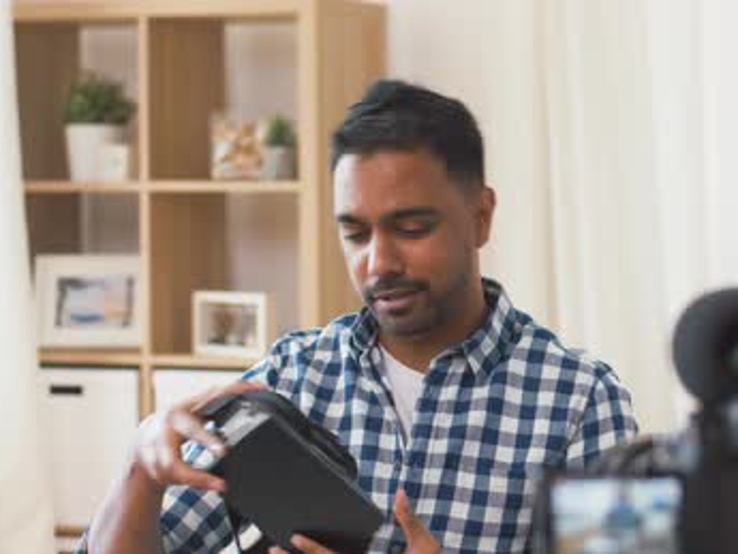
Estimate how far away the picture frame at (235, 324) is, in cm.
350.8
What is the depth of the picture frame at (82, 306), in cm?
359.2
